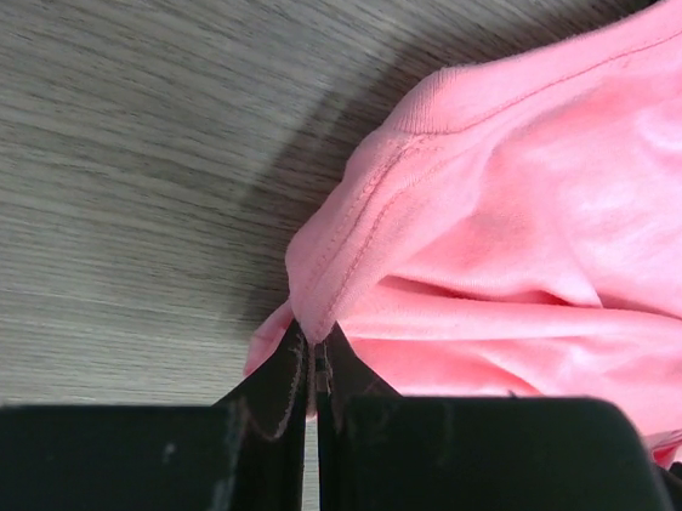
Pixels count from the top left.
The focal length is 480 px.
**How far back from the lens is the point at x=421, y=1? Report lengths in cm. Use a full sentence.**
The point at x=421, y=1 sits 11.9 centimetres from the camera.

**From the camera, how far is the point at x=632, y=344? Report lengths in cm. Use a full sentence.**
From where the picture was taken, the point at x=632, y=344 is about 21.7 centimetres away.

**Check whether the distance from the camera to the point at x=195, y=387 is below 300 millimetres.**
yes

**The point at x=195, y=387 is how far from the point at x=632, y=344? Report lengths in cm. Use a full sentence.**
A string stretched from the point at x=632, y=344 to the point at x=195, y=387 would measure 19.1 centimetres.

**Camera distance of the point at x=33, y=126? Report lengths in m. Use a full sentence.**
From the lens, the point at x=33, y=126 is about 0.102 metres away.

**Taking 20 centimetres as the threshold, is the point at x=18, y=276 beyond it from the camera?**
no

